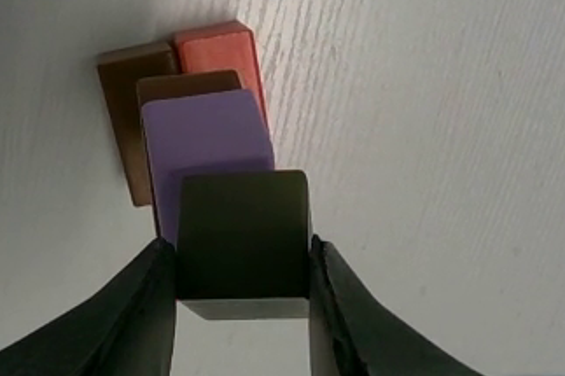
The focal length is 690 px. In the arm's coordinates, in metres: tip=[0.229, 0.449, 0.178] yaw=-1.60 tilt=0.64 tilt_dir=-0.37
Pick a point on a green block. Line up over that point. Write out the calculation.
Green block: at (244, 219)
Going straight down, the gripper lands at: (244, 252)
Error right in the image ≈ 0.001 m
Error up in the image ≈ 0.006 m
Image right, in the arm's axes = (cos(yaw), sin(yaw)) = (cos(-1.60), sin(-1.60)) = (-0.029, -1.000)
Image up, in the arm's axes = (-sin(yaw), cos(yaw)) = (1.000, -0.029)
Move = error right × image right + error up × image up = 0.001 × (-0.029, -1.000) + 0.006 × (1.000, -0.029) = (0.006, -0.001) m
Target = tip + move = (0.229, 0.449) + (0.006, -0.001) = (0.235, 0.448) m
Length of the move = √(0.006² + (-0.001)²) = 0.006 m
Already lined up (within 0.02 m)? 0.006 < 0.02, so yes
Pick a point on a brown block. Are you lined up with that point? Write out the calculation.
Brown block: at (181, 86)
Going straight down, the gripper lands at: (244, 252)
Error right in the image ≈ -0.006 m
Error up in the image ≈ 0.027 m
Image right, in the arm's axes = (cos(yaw), sin(yaw)) = (cos(-1.60), sin(-1.60)) = (-0.029, -1.000)
Image up, in the arm's axes = (-sin(yaw), cos(yaw)) = (1.000, -0.029)
Move = error right × image right + error up × image up = -0.006 × (-0.029, -1.000) + 0.027 × (1.000, -0.029) = (0.027, 0.005) m
Target = tip + move = (0.229, 0.449) + (0.027, 0.005) = (0.256, 0.454) m
Length of the move = √(0.027² + 0.005²) = 0.027 m
Lined up (within 0.02 m)? 0.027 ≥ 0.02, so no
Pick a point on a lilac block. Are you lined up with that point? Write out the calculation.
Lilac block: at (212, 132)
Going straight down, the gripper lands at: (244, 252)
Error right in the image ≈ -0.002 m
Error up in the image ≈ 0.020 m
Image right, in the arm's axes = (cos(yaw), sin(yaw)) = (cos(-1.60), sin(-1.60)) = (-0.029, -1.000)
Image up, in the arm's axes = (-sin(yaw), cos(yaw)) = (1.000, -0.029)
Move = error right × image right + error up × image up = -0.002 × (-0.029, -1.000) + 0.020 × (1.000, -0.029) = (0.020, 0.001) m
Target = tip + move = (0.229, 0.449) + (0.020, 0.001) = (0.249, 0.450) m
Length of the move = √(0.020² + 0.001²) = 0.02002 m
Lined up (within 0.02 m)? 0.02002 ≥ 0.02, so no
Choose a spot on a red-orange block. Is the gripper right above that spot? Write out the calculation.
Red-orange block: at (224, 44)
Going straight down, the gripper lands at: (244, 252)
Error right in the image ≈ 0.018 m, after correcting for the viewing angle (in raw pixels, the point is left of the landing spot)
Error up in the image ≈ 0.031 m
Image right, in the arm's axes = (cos(yaw), sin(yaw)) = (cos(-1.60), sin(-1.60)) = (-0.029, -1.000)
Image up, in the arm's axes = (-sin(yaw), cos(yaw)) = (1.000, -0.029)
Move = error right × image right + error up × image up = 0.018 × (-0.029, -1.000) + 0.031 × (1.000, -0.029) = (0.030, -0.019) m
Target = tip + move = (0.229, 0.449) + (0.030, -0.019) = (0.259, 0.430) m
Length of the move = √(0.030² + (-0.019)²) = 0.036 m
Lined up (within 0.02 m)? 0.036 ≥ 0.02, so no
